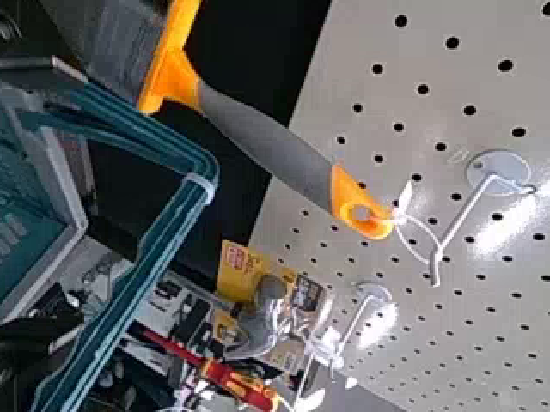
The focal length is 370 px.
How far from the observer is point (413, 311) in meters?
0.36

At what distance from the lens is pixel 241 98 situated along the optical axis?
31.3cm

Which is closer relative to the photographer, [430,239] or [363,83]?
[363,83]

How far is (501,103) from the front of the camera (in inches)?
8.30

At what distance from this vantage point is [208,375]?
1.477ft

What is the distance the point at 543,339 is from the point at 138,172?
1.485 ft

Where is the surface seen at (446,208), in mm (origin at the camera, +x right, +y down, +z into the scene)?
(121, 2, 270)

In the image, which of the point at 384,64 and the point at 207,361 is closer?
the point at 384,64

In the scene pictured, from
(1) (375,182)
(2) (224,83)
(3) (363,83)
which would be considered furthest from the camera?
(2) (224,83)

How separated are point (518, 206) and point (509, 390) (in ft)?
0.80

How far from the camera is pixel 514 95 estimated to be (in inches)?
8.09

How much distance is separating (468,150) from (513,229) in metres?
0.07

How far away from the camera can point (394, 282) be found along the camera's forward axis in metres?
0.35

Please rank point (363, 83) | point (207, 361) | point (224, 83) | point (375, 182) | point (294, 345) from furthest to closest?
point (207, 361) > point (294, 345) > point (224, 83) > point (375, 182) > point (363, 83)

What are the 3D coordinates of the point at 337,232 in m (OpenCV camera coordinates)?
(0.056, 0.024, 0.337)

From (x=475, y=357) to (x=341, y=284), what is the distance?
14.6 centimetres

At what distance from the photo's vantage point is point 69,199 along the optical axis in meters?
0.47

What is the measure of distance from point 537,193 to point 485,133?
53 millimetres

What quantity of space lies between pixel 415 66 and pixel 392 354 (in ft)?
1.10

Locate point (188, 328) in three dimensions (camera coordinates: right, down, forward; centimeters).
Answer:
(-49.7, 70.2, 209.7)

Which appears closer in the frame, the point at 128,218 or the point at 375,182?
the point at 375,182

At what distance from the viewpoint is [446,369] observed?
0.41m

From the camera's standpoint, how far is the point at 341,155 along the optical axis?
0.28m
